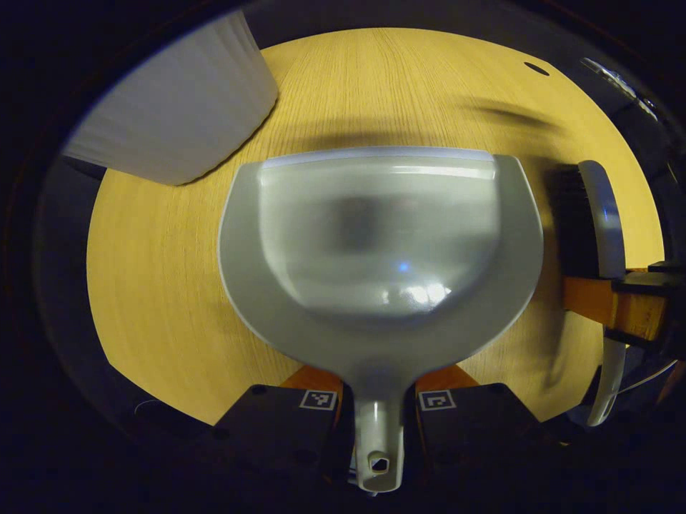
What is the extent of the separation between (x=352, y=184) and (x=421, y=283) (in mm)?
89

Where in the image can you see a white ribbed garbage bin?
[170,121]

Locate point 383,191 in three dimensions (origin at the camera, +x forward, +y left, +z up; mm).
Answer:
(148, -26, 51)

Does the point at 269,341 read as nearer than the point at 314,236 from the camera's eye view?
Yes

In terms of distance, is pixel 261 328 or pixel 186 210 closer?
pixel 261 328

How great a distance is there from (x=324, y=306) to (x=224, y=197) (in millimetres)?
140

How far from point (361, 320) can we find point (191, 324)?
16.8 centimetres

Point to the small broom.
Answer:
(599,221)

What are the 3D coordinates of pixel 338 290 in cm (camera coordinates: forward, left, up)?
(15.0, 0.3, -2.5)

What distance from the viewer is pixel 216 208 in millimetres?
181

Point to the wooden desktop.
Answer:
(156, 271)

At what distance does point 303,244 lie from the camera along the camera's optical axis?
0.511 ft

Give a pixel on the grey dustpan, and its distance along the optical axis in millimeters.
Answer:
(378, 243), 148 millimeters

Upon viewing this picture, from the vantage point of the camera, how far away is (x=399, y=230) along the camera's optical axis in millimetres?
146

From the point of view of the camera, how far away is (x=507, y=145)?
138mm

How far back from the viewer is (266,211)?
16.1 centimetres

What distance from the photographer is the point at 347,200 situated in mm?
152

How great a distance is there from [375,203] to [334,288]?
7.0 centimetres

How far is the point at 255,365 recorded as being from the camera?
0.163m

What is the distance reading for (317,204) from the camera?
155 millimetres
